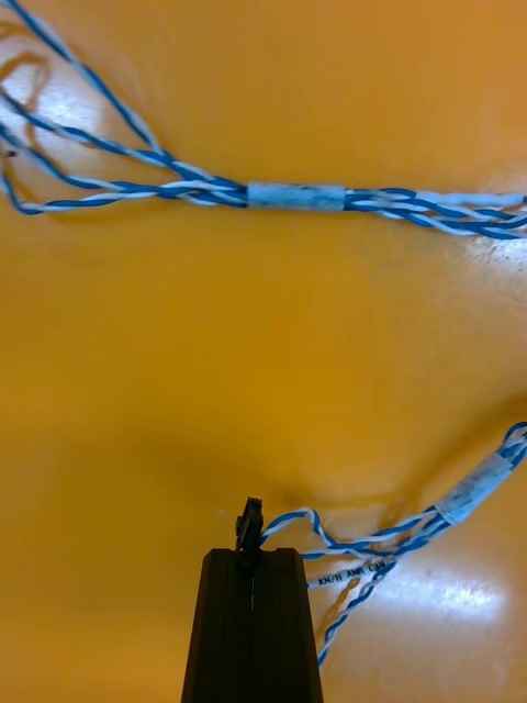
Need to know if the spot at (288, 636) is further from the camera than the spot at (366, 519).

Nope

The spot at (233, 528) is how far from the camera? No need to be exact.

Around 118mm

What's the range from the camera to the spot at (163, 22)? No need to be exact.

Around 84mm

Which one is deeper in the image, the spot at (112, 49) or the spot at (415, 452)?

The spot at (415, 452)

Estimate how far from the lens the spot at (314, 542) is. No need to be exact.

Around 119mm

